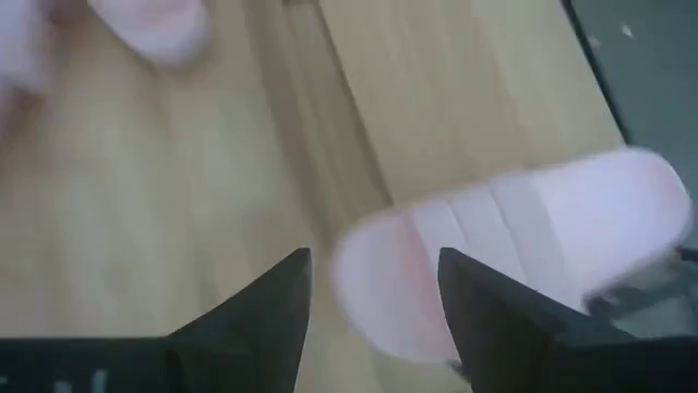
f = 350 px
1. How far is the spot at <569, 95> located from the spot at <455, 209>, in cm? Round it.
Roughly 16 cm
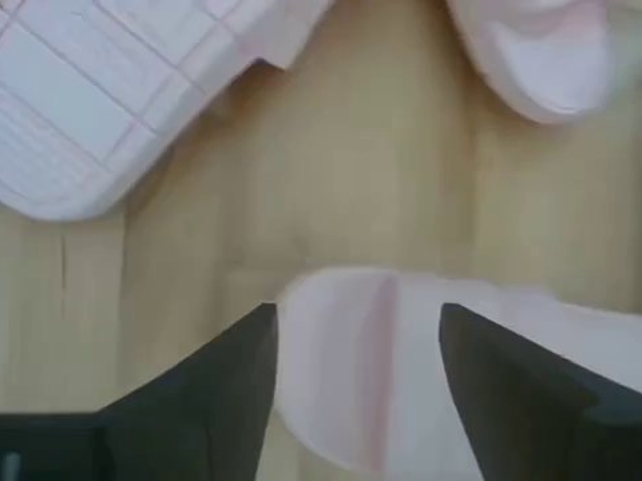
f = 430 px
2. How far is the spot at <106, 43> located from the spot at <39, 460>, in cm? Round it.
Roughly 18 cm
